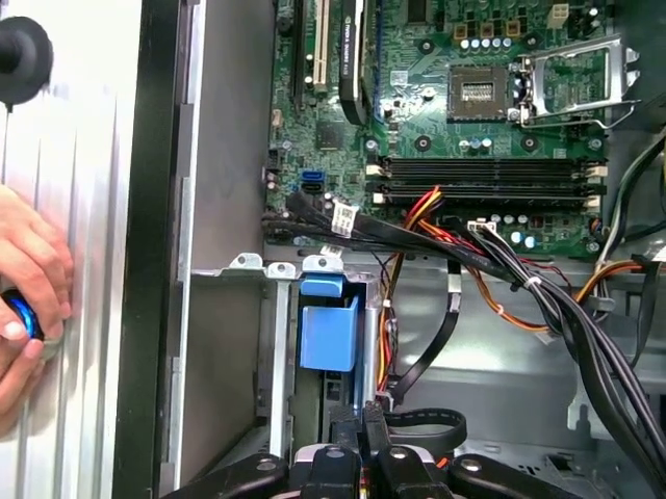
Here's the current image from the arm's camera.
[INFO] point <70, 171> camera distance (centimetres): 38
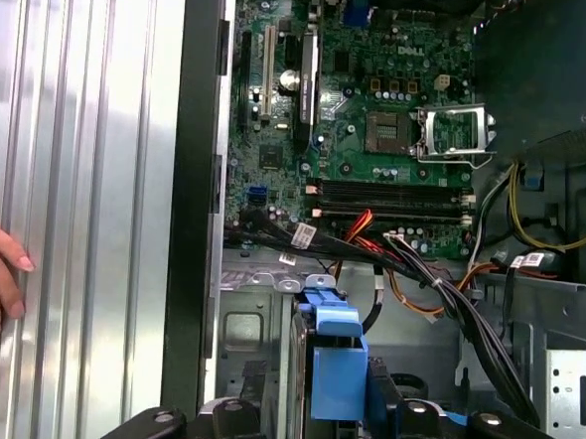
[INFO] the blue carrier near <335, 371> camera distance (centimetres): 15
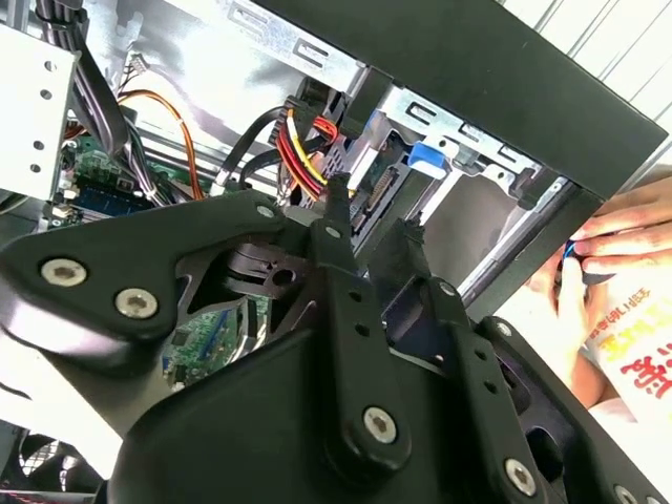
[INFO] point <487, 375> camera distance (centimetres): 9
